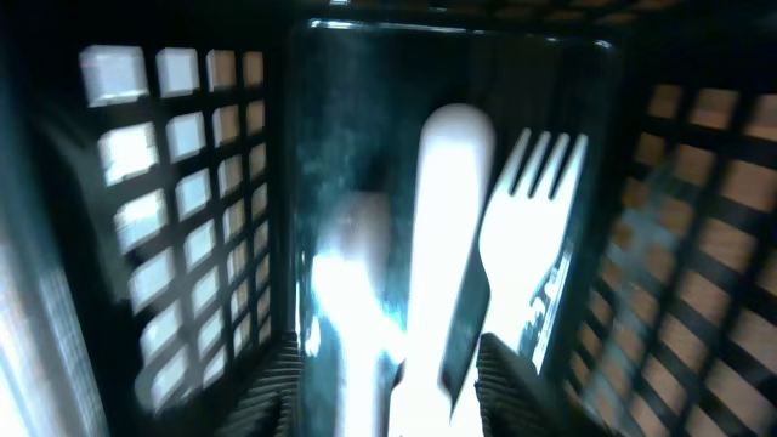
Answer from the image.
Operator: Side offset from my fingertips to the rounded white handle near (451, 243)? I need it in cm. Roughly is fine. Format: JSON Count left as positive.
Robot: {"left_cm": -2}
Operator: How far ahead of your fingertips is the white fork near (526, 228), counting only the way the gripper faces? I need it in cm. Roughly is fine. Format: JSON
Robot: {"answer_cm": 5}
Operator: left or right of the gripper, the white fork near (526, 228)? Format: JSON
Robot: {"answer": "right"}
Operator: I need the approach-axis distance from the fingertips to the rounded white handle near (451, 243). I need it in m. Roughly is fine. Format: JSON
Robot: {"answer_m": 0.05}
